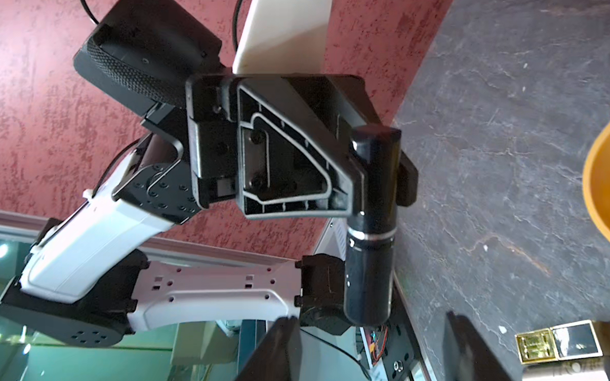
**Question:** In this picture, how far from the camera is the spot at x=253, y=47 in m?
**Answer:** Roughly 0.181 m

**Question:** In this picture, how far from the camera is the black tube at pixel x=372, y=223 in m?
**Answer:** Roughly 0.127 m

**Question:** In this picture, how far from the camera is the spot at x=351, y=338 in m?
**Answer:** Roughly 0.630 m

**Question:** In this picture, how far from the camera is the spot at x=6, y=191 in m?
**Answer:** Roughly 0.741 m

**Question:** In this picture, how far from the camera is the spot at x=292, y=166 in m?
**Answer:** Roughly 0.171 m

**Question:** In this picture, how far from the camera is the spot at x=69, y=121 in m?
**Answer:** Roughly 0.674 m

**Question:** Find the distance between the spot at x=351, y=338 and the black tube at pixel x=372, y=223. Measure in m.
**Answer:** Roughly 0.554 m

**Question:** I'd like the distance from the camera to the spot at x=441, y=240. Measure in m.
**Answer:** Roughly 0.461 m

